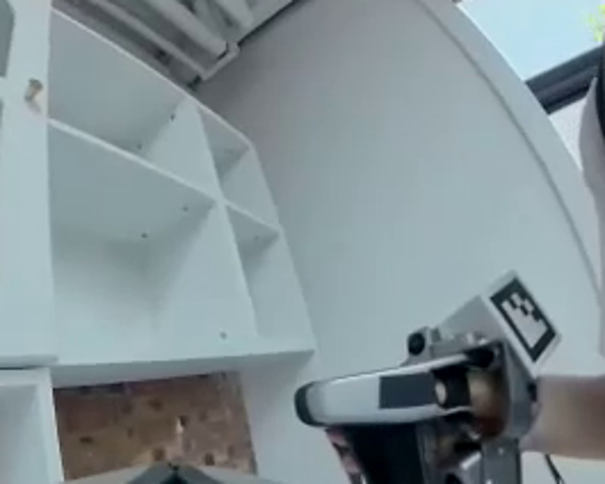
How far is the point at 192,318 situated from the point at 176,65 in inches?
55.82

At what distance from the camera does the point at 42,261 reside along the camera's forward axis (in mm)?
262

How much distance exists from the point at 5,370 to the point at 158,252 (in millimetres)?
547

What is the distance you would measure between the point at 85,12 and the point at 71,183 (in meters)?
1.153

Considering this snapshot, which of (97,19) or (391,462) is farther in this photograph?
(97,19)

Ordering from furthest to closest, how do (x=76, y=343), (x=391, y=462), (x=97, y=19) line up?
(x=97, y=19)
(x=76, y=343)
(x=391, y=462)

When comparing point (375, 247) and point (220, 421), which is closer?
point (220, 421)

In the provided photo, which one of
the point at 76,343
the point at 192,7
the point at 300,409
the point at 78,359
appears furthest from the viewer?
the point at 192,7

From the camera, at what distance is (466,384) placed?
0.221 m

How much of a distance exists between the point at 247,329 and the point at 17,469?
0.446m

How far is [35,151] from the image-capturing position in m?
0.305

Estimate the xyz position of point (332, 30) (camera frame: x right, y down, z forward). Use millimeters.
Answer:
(172, -892, 1455)

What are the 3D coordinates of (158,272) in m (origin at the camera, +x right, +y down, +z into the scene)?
(-0.315, 0.065, 0.722)

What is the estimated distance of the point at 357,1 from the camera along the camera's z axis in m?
1.436

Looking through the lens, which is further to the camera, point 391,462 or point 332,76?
point 332,76

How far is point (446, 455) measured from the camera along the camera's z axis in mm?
218

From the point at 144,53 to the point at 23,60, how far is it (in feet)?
4.179

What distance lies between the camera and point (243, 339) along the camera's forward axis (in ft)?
1.997

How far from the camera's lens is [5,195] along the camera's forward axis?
0.252m

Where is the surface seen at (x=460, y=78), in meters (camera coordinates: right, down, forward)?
(0.559, -0.551, 1.200)

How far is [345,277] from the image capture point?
1203mm

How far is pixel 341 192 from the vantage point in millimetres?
1279

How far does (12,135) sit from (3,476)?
401 millimetres
